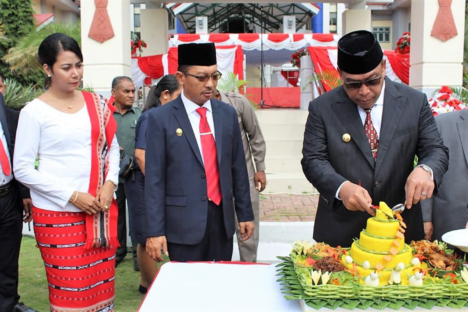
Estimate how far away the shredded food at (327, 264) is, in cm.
177.1
